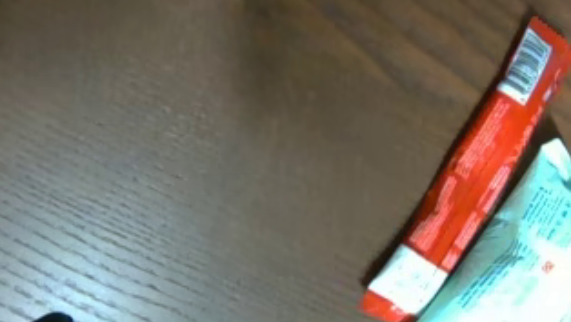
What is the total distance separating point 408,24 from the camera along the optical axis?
26.3 cm

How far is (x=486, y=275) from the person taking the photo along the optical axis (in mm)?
255

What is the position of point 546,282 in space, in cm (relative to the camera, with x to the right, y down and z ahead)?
(11.5, 5.4, 25.1)

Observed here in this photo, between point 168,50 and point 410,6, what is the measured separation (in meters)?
0.11

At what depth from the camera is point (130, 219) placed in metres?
0.26

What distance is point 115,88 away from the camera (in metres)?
0.25

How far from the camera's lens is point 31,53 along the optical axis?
0.819 feet

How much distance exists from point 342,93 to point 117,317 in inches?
5.40

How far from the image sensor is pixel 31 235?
25.6 cm

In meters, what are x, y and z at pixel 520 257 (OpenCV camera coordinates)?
(0.103, 0.042, 0.251)

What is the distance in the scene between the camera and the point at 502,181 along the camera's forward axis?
0.26m

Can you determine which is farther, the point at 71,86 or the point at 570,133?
the point at 570,133

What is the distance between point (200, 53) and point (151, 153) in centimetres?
4.7

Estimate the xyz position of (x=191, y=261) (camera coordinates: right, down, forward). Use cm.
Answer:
(-4.0, 4.3, 26.3)

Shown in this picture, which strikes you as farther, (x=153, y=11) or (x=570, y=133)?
(x=570, y=133)

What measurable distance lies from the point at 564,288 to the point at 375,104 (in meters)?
0.12

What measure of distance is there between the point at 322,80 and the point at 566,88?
119 mm

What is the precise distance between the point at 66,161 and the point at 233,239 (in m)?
0.08

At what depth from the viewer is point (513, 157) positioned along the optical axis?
261 mm

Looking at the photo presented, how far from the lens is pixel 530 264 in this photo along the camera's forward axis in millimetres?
250
